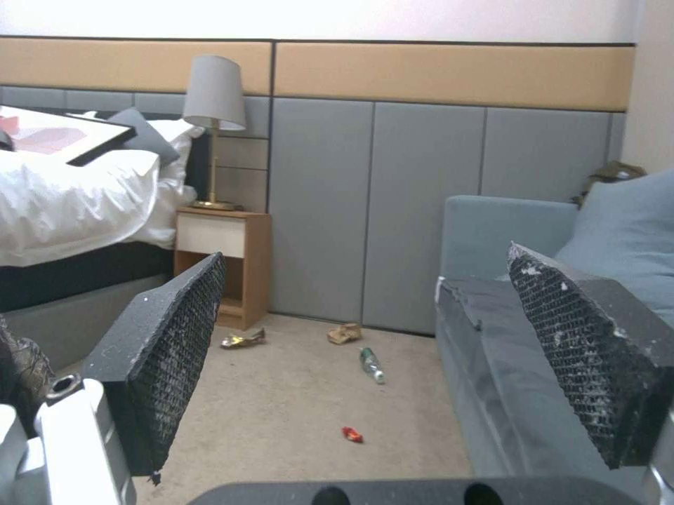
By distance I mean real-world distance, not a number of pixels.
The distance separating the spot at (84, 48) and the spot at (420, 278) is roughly 2.03 m.
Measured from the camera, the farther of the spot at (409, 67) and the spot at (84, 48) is the spot at (84, 48).
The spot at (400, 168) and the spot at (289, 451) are 1.09 m apart.
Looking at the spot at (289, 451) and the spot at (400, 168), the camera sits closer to the spot at (289, 451).
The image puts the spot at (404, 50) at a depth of 1.57 m.
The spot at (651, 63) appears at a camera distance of 1.19 m.
